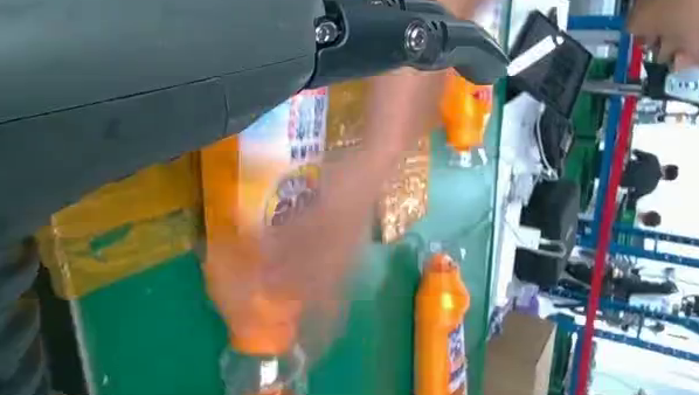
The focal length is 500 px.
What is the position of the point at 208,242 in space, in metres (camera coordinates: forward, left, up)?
(0.363, 0.099, -0.032)

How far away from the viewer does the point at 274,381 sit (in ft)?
1.26

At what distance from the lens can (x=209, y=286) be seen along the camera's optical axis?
374 mm

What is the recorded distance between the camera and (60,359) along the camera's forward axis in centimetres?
29.2

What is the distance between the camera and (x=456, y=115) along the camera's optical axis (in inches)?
25.19

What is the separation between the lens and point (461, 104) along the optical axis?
0.63 metres

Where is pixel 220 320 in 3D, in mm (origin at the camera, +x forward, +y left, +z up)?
(395, 99, -95)

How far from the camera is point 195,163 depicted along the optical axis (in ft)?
1.15

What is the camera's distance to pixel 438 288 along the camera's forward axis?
26.01 inches

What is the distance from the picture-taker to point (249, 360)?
1.255 feet

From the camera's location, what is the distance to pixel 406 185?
0.62m

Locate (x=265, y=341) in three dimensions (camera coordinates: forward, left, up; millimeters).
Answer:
(380, 62, -108)
